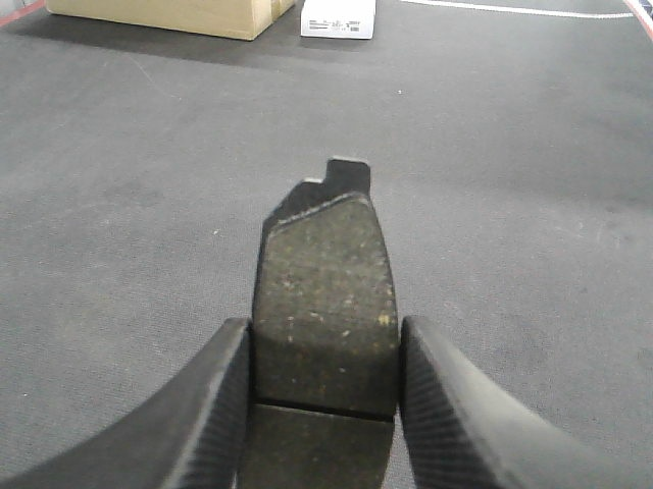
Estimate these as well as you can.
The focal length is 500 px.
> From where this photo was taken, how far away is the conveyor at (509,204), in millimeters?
Depth: 589 millimeters.
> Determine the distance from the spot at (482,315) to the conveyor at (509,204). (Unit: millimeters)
My estimate is 182 millimeters.
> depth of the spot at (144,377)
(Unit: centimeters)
It's 40.5 centimeters away.
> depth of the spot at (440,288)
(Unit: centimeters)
About 48.5 centimeters.
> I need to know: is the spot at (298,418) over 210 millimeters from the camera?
nope
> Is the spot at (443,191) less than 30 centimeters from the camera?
nope
